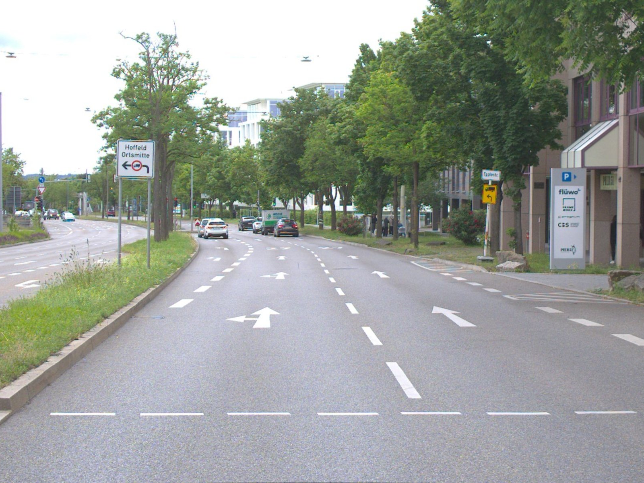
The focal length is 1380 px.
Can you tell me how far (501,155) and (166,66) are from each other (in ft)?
81.9

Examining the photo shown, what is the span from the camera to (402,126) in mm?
61803

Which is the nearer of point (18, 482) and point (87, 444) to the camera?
point (18, 482)

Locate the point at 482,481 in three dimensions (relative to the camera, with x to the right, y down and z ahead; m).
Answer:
(0.95, 1.41, 8.19)

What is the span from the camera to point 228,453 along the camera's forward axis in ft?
29.6

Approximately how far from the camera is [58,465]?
849cm

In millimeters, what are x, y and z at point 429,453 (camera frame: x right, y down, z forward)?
(719, 1409, 9238)

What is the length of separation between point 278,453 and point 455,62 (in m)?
43.6

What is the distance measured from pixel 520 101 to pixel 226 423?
3694 centimetres

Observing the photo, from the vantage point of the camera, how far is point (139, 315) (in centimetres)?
2189

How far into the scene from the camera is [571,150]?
5204cm

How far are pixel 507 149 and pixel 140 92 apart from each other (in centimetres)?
2951

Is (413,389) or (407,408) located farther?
(413,389)

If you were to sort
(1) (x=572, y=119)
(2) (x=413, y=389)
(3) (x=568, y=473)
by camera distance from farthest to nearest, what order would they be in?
(1) (x=572, y=119) → (2) (x=413, y=389) → (3) (x=568, y=473)

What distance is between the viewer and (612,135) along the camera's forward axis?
43.2 metres

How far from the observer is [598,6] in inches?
924

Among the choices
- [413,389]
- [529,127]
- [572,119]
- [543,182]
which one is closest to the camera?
[413,389]

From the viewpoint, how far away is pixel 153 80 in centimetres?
6943

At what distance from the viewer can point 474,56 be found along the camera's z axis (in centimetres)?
4620

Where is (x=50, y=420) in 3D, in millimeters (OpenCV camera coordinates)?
(-2083, 1364, 10567)

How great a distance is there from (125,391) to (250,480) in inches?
177

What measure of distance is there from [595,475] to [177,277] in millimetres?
28735

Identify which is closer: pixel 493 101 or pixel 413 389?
pixel 413 389
